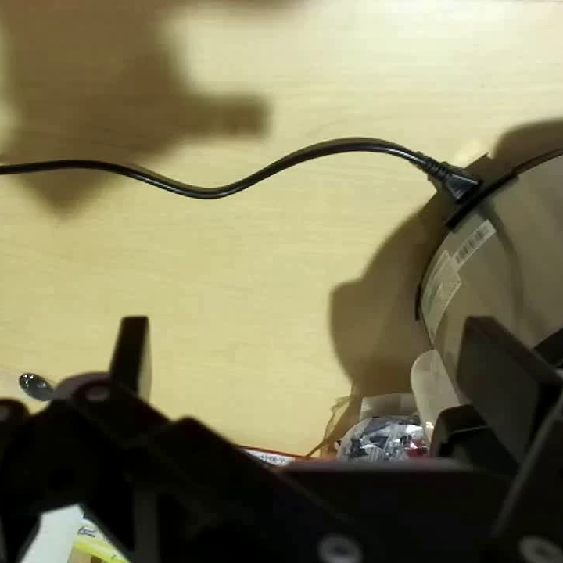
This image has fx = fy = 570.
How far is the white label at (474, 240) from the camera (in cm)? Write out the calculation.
Real size ≈ 3.6 cm
Edge pixels: (455, 260), (491, 224)
Apparent size = √((491 - 455)² + (260 - 224)²) = 51 px
Depth = focal length × real size / apparent size = 570 × 3.6 / 51 = 40.2 cm
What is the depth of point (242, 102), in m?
0.476
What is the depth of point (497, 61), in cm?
43.1
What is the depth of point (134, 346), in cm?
13.7
